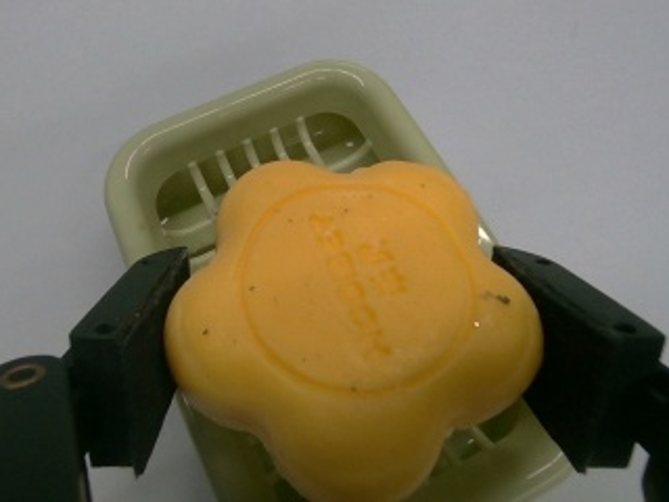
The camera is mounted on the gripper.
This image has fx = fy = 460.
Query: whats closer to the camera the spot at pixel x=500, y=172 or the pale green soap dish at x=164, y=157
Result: Looks like the pale green soap dish at x=164, y=157.
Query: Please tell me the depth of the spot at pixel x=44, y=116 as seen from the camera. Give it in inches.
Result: The camera is 6.1 inches from the spot at pixel x=44, y=116.
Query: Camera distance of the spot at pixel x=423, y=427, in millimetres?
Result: The spot at pixel x=423, y=427 sits about 62 millimetres away.
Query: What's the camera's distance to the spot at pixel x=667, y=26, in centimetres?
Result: Maybe 18.9 centimetres.
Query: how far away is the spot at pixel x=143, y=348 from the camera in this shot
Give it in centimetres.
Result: 6.8 centimetres from the camera.
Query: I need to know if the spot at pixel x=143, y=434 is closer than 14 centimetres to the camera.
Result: Yes
